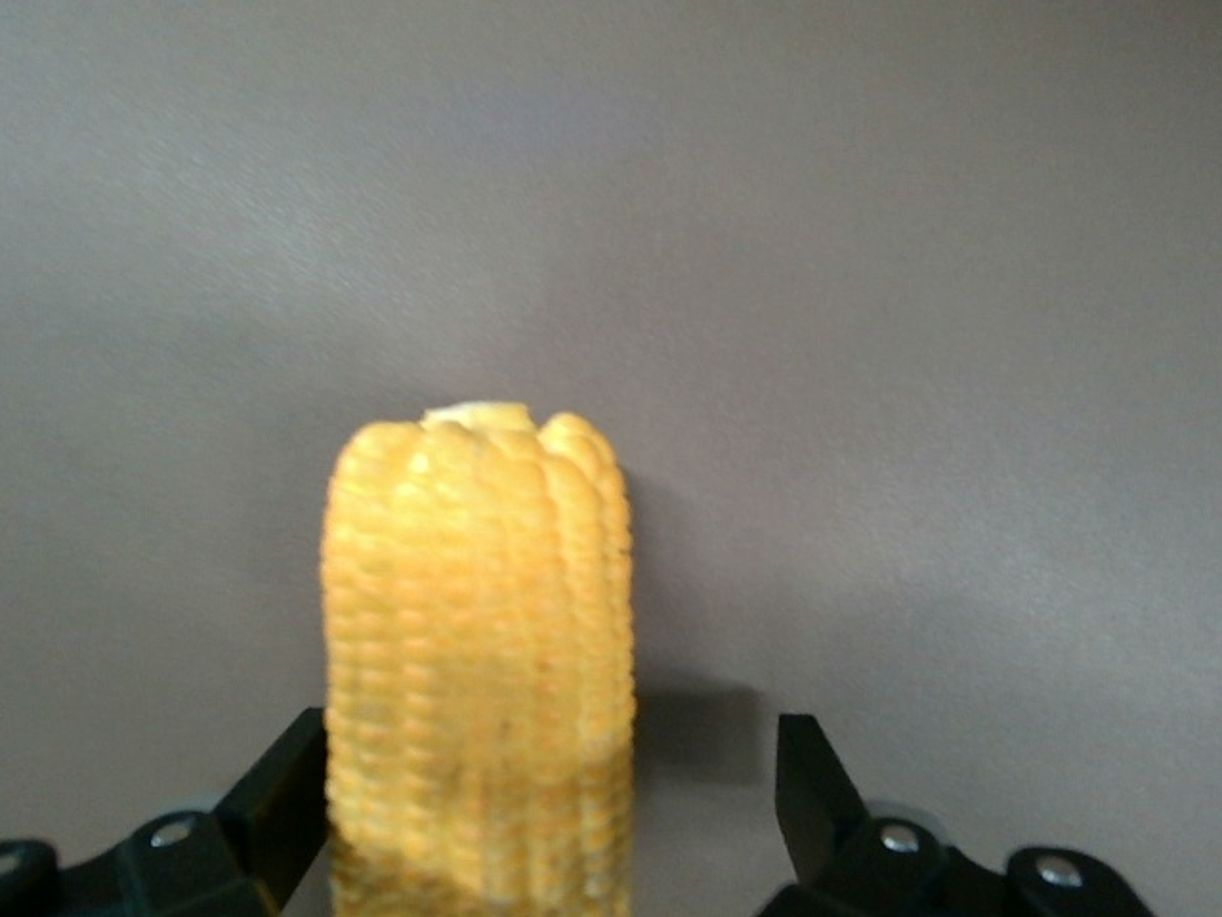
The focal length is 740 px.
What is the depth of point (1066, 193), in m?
0.155
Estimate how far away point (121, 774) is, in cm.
14.8
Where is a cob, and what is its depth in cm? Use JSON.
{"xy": [480, 669], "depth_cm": 10.7}
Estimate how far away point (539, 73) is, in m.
0.150
